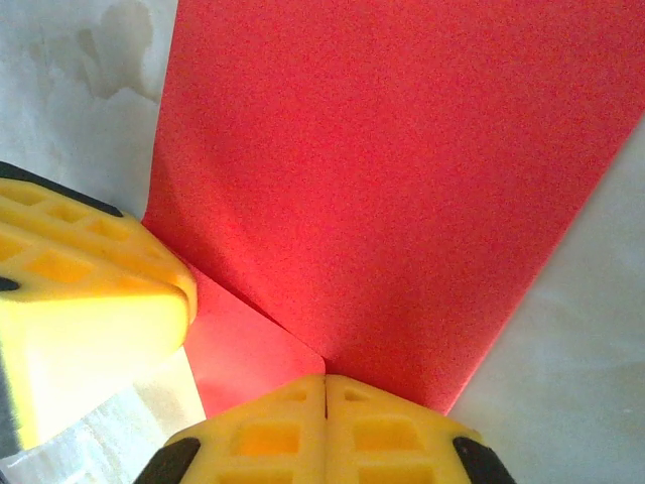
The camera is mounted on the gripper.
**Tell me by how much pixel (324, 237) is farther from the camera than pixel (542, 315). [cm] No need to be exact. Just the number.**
2

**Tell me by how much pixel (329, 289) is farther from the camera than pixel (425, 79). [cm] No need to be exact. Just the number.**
2

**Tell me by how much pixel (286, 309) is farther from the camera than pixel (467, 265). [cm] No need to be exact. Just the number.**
3

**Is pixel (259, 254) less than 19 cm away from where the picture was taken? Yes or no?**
yes

